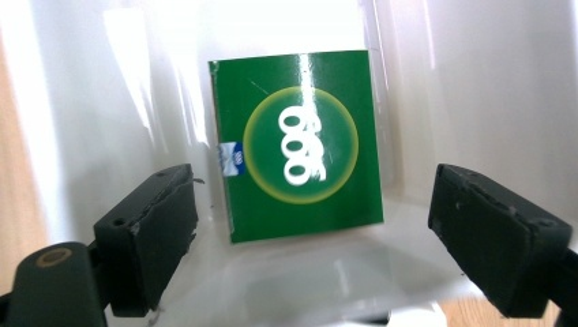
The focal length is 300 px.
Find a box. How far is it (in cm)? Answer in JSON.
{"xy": [293, 101], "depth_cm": 14.1}
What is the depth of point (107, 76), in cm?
20.0
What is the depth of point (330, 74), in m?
0.142
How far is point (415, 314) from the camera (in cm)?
20.7
